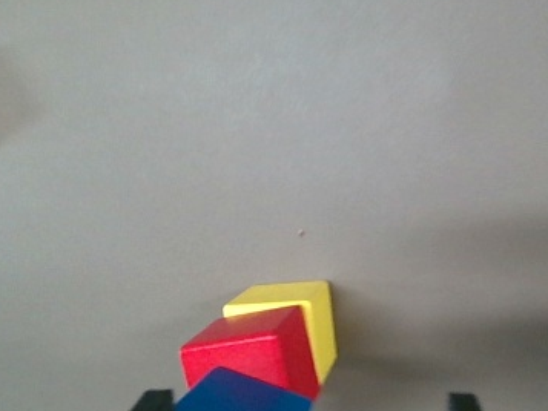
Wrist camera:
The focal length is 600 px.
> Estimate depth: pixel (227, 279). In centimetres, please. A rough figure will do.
Close to 38cm.
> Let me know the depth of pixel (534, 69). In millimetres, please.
Estimated at 310mm.
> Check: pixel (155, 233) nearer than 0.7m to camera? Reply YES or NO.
YES.
